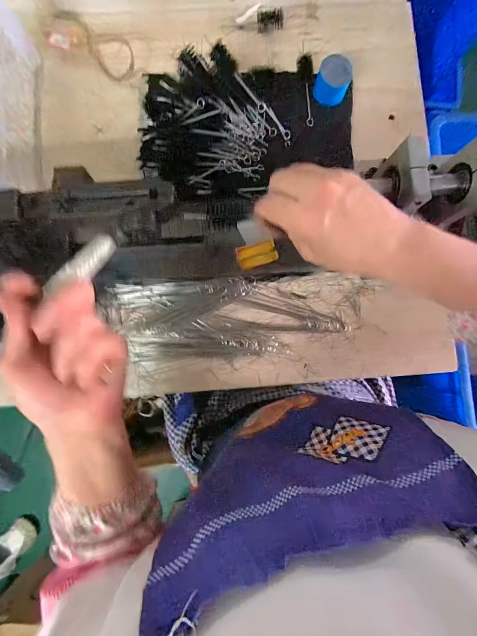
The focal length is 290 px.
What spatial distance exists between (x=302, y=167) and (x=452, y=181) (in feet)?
0.595

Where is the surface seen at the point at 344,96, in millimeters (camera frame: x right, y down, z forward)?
(165, -344, 449)

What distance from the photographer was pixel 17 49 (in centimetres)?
40.4

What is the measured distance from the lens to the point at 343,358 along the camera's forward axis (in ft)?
1.428

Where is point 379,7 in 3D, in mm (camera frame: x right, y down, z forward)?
(229, -504, 470)

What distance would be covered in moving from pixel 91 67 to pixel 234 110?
23.9cm

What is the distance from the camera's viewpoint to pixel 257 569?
17.3 centimetres

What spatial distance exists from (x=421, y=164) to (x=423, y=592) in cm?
29.7

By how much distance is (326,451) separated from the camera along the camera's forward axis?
0.253m

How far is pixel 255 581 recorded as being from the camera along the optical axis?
0.553 ft

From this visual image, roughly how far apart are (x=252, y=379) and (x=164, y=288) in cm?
18.4

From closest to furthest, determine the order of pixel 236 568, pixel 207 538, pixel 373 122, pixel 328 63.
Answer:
pixel 236 568 → pixel 207 538 → pixel 328 63 → pixel 373 122

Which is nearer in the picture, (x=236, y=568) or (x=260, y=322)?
(x=236, y=568)

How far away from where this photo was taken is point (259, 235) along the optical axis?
0.264 meters

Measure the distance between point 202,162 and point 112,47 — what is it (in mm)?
259

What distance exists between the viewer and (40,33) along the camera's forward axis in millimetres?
429

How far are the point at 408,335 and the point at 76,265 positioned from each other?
429 mm

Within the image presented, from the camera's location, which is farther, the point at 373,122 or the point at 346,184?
the point at 373,122

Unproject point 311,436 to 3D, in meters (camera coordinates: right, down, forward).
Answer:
(0.070, 0.113, 0.276)

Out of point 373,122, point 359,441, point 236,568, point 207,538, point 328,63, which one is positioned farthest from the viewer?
point 373,122

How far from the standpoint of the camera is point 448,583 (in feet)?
0.466

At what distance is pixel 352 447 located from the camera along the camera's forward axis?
24.4 cm
